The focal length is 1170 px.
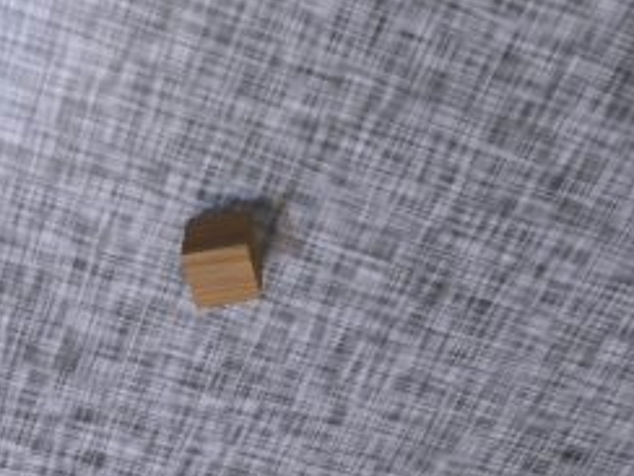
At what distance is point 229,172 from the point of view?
14.47 inches

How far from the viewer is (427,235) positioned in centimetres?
38.0

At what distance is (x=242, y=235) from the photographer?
1.187 feet

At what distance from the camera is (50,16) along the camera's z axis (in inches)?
13.35

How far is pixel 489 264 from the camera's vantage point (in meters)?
0.386

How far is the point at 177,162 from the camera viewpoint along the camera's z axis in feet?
1.199
